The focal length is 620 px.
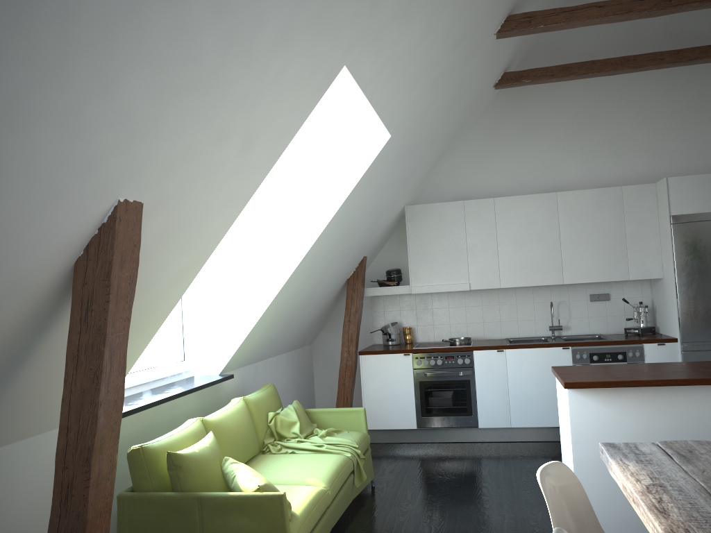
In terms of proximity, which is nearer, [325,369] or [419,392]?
[419,392]

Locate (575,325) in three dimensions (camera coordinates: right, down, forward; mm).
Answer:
(2287, 609, 6388)

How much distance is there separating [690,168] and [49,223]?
6161 millimetres

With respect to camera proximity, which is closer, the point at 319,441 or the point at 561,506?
the point at 561,506

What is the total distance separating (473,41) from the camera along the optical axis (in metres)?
4.57

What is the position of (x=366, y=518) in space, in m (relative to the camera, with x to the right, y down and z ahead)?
(0.07, 1.67, 4.07)

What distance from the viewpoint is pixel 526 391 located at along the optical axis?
227 inches

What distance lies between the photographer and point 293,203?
4485 mm

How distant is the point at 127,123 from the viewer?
1901 mm

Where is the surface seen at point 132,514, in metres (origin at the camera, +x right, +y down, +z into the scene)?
(-1.06, 1.18, 2.92)

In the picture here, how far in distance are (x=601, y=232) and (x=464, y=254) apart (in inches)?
52.0

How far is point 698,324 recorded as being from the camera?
17.8 ft

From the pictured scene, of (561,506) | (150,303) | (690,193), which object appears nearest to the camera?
(561,506)

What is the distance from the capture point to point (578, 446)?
350 centimetres

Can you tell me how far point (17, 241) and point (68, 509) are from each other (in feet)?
3.12

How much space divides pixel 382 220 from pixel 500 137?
1.77m

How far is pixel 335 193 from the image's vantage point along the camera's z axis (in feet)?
14.5

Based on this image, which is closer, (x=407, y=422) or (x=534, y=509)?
(x=534, y=509)

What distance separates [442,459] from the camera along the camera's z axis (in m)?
5.37

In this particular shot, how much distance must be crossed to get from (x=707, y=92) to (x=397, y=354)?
408 centimetres

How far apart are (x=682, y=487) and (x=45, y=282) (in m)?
2.23

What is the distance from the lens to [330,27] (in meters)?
2.59

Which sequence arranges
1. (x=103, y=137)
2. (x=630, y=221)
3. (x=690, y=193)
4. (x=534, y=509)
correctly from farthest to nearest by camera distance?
(x=630, y=221)
(x=690, y=193)
(x=534, y=509)
(x=103, y=137)
